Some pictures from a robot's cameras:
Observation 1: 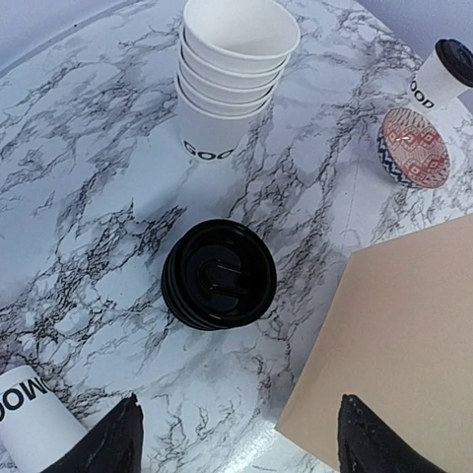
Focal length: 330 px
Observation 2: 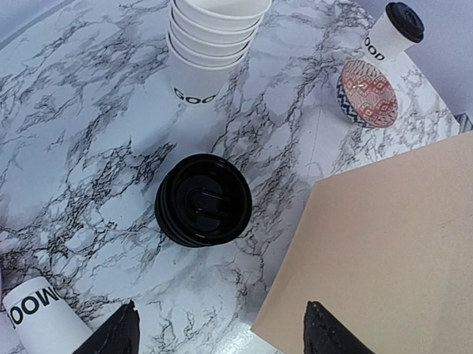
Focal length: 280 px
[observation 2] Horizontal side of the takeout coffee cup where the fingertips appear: right
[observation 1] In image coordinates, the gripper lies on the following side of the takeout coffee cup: right.
